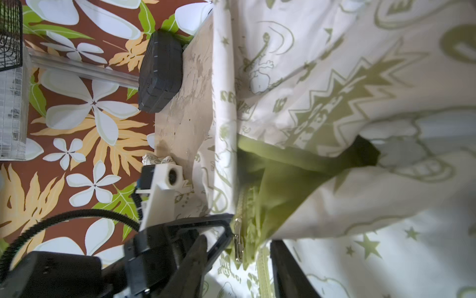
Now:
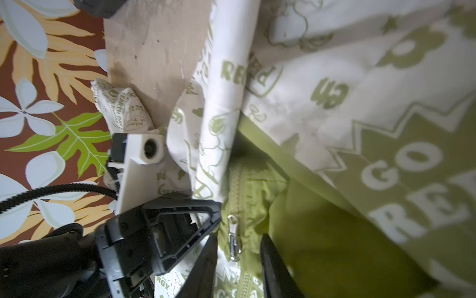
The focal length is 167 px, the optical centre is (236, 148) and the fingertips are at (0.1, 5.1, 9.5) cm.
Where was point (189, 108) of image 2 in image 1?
[205, 147]
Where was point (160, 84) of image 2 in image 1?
[190, 148]
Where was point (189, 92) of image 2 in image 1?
[206, 138]
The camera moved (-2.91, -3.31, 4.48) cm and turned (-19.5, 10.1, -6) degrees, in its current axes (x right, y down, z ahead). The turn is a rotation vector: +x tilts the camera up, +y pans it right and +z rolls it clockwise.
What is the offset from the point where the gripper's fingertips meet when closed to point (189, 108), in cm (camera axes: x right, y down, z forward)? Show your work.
Same point in image 1: (205, 147)
Lens distortion: small, but non-square pixels can throw off triangulation
Depth by eye ≈ 16.0 cm
Right of the camera ≈ -4.6 cm
Down from the camera ≈ -3.6 cm
Offset = (right, down, depth) − fingertips = (-4.6, -3.6, 16.0) − (0.1, 5.1, 9.5) = (-4.7, -8.7, 6.5) cm
If I closed now, would that point be between the fingertips? no
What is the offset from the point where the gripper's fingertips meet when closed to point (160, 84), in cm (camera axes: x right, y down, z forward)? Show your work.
Same point in image 1: (190, 148)
Lens distortion: small
Corrected for the turn = (190, 148) rotated by (19.5, -10.1, 6) degrees = (155, 79)
Disparity in x = 155 − 160 = -5 px, too small to triangulate
Depth by eye ≈ 27.8 cm
Right of the camera ≈ -12.8 cm
Down from the camera ≈ -10.0 cm
Offset = (right, down, depth) − fingertips = (-12.8, -10.0, 27.8) − (0.1, 5.1, 9.5) = (-12.9, -15.1, 18.3) cm
If I closed now, would that point be between the fingertips? no
